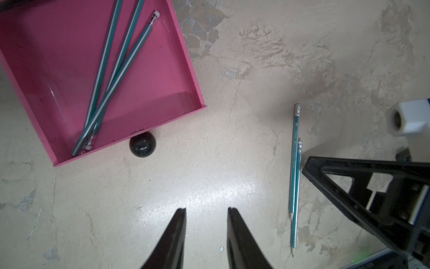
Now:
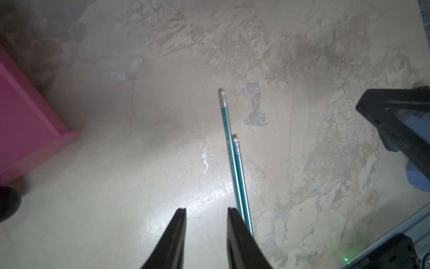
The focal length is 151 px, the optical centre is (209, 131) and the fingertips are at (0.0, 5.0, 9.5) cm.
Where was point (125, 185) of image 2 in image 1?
[216, 155]
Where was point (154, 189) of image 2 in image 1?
[235, 163]
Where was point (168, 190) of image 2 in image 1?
[244, 167]
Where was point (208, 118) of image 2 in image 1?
[283, 121]
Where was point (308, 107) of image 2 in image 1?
[351, 131]
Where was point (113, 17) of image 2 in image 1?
[238, 31]
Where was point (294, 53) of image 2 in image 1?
[350, 90]
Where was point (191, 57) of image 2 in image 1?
[281, 73]
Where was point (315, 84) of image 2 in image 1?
[359, 116]
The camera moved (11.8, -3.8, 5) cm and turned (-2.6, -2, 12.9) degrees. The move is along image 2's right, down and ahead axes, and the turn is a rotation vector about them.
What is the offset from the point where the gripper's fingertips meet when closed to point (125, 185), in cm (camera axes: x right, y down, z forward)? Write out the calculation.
Same point in image 1: (216, 155)
Lens distortion: small
Without the rotation = (216, 155) rotated by (2.6, 2, -12.9) degrees = (226, 145)
Disparity in x = 226 - 125 = 101 px
Pixels from centre = 226 - 209 = 17 px
Depth = (focal length × move right - pixels from centre × move ahead) / disparity = (151 × 11.8 - 17 × 5) / 101 = (1781.8 - 85) / 101 = 1696.8 / 101 = 16.8 cm
Right of the camera ≈ -9.4 cm
Down from the camera ≈ 5.6 cm
From the fingertips = (right, down, depth) - fingertips = (-9.4, 5.6, 16.8) - (0.0, 5.0, 9.5) = (-9.4, 0.6, 7.3) cm
Between the fingers? no
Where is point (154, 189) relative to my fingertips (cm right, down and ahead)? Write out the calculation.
Same point in image 1: (235, 163)
Lens distortion: small
Without the rotation = (235, 163) rotated by (2.6, 2, -12.9) degrees = (246, 149)
Disparity in x = 246 - 154 = 92 px
Pixels from centre = 246 - 209 = 37 px
Depth = (focal length × move right - pixels from centre × move ahead) / disparity = (151 × 11.8 - 37 × 5) / 92 = (1781.8 - 185) / 92 = 1596.8 / 92 = 17.4 cm
Right of the camera ≈ -6.4 cm
Down from the camera ≈ 6.2 cm
From the fingertips = (right, down, depth) - fingertips = (-6.4, 6.2, 17.4) - (0.0, 5.0, 9.5) = (-6.4, 1.2, 7.9) cm
Between the fingers? no
